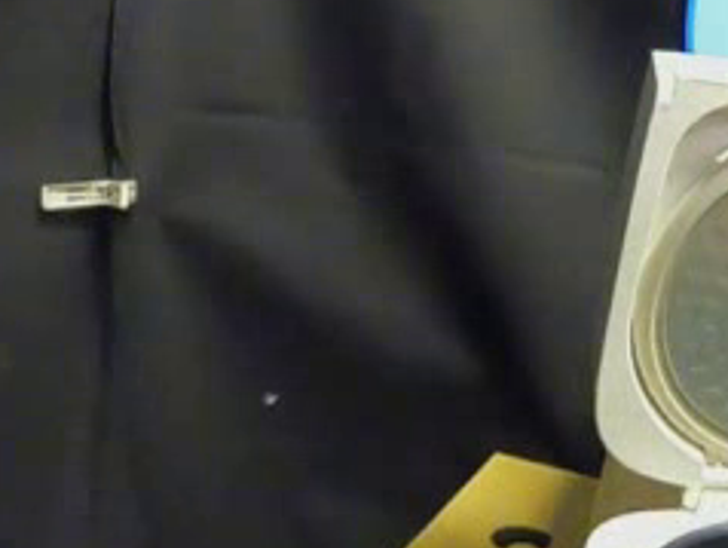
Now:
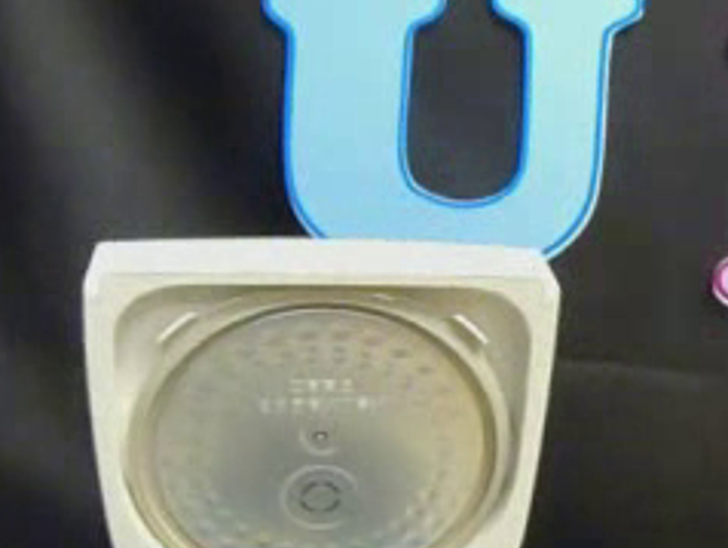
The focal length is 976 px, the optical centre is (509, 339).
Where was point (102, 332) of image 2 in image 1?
[667, 142]
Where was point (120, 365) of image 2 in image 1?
[671, 182]
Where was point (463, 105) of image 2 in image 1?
out of view
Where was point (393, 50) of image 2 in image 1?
out of view
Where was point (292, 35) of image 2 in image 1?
out of view
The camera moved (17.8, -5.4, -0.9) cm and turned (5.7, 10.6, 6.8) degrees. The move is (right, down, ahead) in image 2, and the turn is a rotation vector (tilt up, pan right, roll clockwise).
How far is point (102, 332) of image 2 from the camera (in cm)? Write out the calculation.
Same point in image 1: (667, 142)
Lens distortion: too large to triangulate
Depth by eye ~ 45.2 cm
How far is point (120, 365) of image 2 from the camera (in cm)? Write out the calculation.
Same point in image 1: (671, 182)
Lens distortion: too large to triangulate
Depth by eye ~ 46.4 cm
